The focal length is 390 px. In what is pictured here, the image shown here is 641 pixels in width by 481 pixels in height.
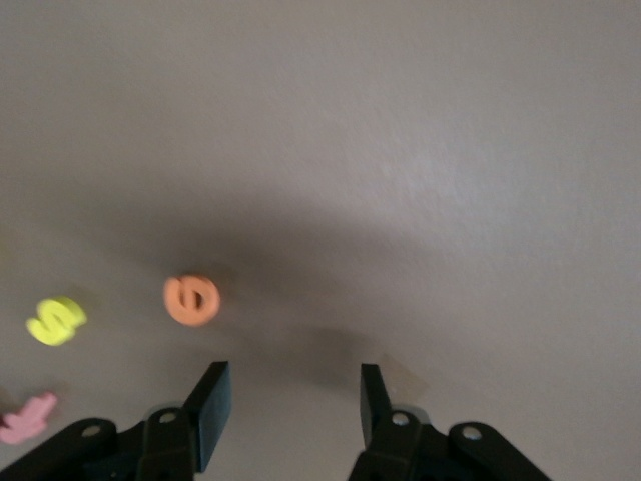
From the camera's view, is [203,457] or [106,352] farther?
[106,352]

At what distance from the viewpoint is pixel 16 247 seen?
21.2cm

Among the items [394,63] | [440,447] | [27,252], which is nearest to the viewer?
[440,447]

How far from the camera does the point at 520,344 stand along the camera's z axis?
19.9 centimetres

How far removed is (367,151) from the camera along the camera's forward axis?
7.71 inches

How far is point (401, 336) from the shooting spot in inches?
7.99

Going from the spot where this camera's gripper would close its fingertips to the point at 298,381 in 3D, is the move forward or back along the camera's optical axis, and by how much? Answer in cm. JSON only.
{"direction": "forward", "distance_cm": 4.5}

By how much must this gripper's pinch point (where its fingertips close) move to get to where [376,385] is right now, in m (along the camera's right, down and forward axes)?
(0.029, -0.009, -0.028)

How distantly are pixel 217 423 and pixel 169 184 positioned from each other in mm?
122

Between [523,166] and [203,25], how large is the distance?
0.18m

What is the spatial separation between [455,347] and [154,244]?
16.8 centimetres

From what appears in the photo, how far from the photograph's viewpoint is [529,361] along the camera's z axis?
200 mm

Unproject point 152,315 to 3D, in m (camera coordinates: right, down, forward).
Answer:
(-0.093, 0.040, 0.210)

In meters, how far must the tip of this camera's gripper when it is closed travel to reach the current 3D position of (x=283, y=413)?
0.06

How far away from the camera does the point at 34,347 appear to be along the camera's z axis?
0.22 metres

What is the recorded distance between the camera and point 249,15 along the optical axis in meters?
0.19

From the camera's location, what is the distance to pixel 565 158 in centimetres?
19.0

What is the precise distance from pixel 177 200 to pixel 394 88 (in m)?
0.12

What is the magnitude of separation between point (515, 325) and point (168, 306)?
18.0 centimetres

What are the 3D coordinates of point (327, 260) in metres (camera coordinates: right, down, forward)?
(0.002, 0.009, 0.202)

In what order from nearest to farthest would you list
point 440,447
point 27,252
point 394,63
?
1. point 440,447
2. point 394,63
3. point 27,252

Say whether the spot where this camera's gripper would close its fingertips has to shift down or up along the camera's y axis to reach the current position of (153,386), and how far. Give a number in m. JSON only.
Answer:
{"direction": "down", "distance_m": 0.020}

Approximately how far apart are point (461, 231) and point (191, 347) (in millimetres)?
155

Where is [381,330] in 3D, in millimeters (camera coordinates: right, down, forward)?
(30, 46, 203)

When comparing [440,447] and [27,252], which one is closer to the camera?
[440,447]

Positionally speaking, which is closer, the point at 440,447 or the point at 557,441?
the point at 440,447

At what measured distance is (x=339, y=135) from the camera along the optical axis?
196 millimetres
